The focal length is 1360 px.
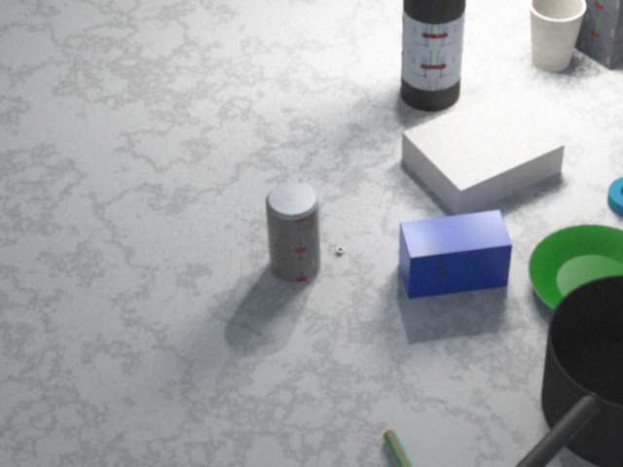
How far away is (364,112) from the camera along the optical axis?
1971 millimetres

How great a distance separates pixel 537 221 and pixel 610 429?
40.5 cm

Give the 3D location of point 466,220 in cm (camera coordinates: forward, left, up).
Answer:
(170.0, -19.4, 1.6)

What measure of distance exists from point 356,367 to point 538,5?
68.5 cm

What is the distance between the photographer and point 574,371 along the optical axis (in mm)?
1616

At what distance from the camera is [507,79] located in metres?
2.017

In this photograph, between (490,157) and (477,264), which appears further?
(490,157)

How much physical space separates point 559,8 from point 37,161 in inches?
31.35

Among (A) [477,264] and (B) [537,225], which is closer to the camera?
(A) [477,264]

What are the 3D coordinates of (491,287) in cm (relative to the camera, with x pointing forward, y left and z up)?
(171.7, -22.7, -6.8)

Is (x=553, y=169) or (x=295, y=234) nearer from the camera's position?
(x=295, y=234)

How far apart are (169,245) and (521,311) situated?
465mm

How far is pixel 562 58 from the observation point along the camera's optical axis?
2009mm

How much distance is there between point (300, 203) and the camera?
1.661 m

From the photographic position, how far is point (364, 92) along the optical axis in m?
2.003

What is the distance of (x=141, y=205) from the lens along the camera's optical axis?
6.046 feet

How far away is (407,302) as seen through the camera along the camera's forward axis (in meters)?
1.706
